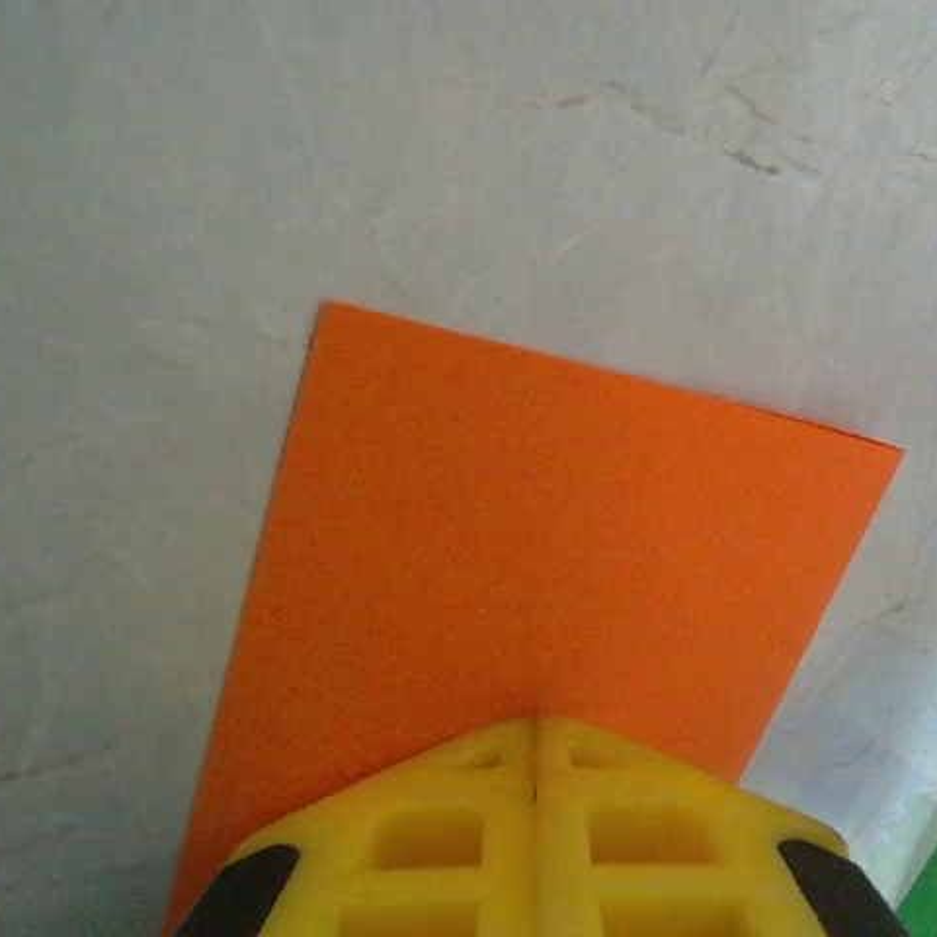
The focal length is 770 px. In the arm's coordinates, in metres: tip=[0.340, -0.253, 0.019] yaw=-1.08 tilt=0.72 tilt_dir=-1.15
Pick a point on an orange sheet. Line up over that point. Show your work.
Orange sheet: at (512, 531)
Going straight down, the gripper lands at: (521, 750)
Gap right in the image ≈ -0.001 m
Gap up in the image ≈ 0.034 m
Image right, in the arm's axes = (cos(yaw), sin(yaw)) = (cos(-1.08), sin(-1.08)) = (0.471, -0.882)
Image up, in the arm's axes = (-sin(yaw), cos(yaw)) = (0.882, 0.471)
Move = gap right × image right + gap up × image up = -0.001 × (0.471, -0.882) + 0.034 × (0.882, 0.471) = (0.030, 0.017) m
New position = tip + move = (0.340, -0.253) + (0.030, 0.017) = (0.370, -0.236) m
Distance to move = √(0.030² + 0.017²) = 0.034 m
Lined up before moving (within 0.02 m)? 0.034 ≥ 0.02, so no
